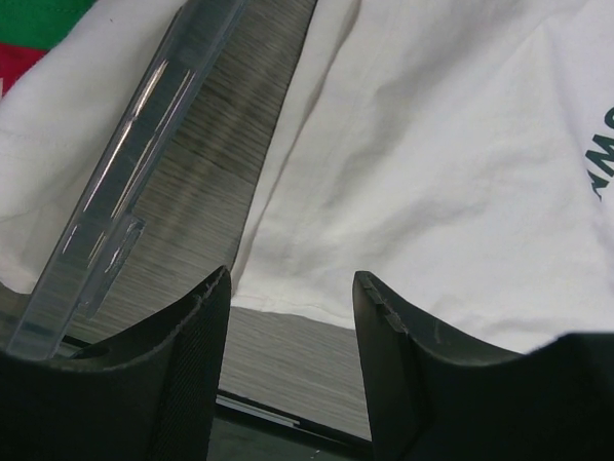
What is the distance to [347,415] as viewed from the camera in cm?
28.6

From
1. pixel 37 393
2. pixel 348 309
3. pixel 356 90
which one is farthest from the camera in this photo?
pixel 348 309

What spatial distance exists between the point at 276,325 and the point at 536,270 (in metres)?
0.17

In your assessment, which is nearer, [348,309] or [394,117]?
[394,117]

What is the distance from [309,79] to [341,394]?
0.20m

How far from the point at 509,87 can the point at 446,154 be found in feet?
0.16

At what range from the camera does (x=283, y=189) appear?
0.712ft

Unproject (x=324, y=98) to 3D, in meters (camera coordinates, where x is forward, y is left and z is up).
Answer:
(0.203, -0.009, 0.067)

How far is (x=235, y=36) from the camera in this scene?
0.611 ft

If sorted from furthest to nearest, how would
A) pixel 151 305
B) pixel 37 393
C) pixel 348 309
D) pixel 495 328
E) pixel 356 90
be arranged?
pixel 495 328, pixel 348 309, pixel 151 305, pixel 356 90, pixel 37 393

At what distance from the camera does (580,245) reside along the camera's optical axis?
0.27m

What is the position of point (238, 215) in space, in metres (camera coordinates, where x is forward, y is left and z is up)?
(0.218, 0.037, 0.008)

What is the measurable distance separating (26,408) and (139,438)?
0.03 metres

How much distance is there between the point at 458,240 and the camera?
24.8cm

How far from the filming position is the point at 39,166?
4.36 inches

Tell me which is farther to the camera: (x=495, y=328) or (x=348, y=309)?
(x=495, y=328)

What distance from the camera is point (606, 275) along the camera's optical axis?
10.97 inches

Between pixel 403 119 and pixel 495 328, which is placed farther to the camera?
pixel 495 328

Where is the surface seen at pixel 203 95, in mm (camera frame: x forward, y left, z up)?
(193, 50, 65)

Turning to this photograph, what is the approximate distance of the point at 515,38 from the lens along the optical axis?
0.685 feet

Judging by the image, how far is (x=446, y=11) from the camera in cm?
19.8

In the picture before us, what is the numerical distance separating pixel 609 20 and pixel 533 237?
0.12 metres

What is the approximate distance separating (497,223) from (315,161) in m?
0.12
